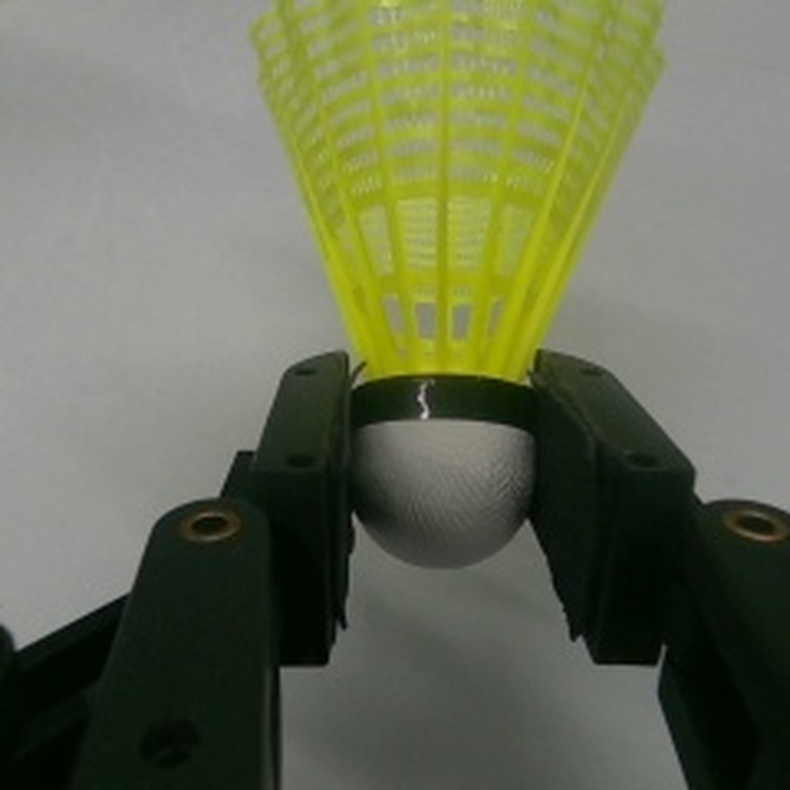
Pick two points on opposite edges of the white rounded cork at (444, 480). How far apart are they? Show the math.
True size ≈ 2.0 cm
Endpoints: (444, 419), (444, 567)
Size in the image = 567 − 419 = 148 px
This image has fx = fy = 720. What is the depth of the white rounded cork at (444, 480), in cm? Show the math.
Depth = focal length × true size / size in the image = 720 × 2.0 / 148 = 9.7 cm
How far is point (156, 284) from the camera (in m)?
0.192
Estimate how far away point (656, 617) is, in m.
0.078
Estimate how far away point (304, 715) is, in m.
0.124
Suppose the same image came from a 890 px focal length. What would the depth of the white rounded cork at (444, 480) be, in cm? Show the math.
Depth = focal length × true size / size in the image = 890 × 2.0 / 148 = 12.0 cm
